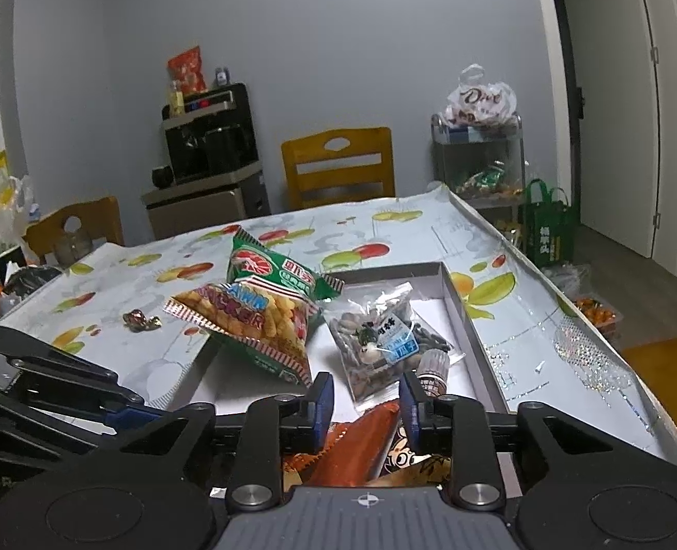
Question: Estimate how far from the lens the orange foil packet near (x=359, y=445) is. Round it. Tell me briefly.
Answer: Roughly 0.17 m.

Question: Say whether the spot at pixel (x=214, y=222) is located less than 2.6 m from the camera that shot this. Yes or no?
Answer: Yes

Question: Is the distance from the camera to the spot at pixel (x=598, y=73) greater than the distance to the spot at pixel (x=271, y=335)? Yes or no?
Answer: Yes

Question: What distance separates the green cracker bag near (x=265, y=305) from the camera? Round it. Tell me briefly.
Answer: About 0.26 m from the camera.

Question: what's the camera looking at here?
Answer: A gripper is over a table with a patterned cloth, facing a shallow tray of packaged snacks, with chairs and shelves behind it.

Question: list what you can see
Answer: I can see a gripper, a tray, several snack packets, a patterned tablecloth, wooden chairs, a wire rack with bags on it and a door.

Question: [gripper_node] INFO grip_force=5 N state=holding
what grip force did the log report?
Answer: The log reported a grip force of 5 N.

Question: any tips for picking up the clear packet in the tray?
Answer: Pinch it gently by a loose edge of the plastic so the contents don't get crushed or spill out.

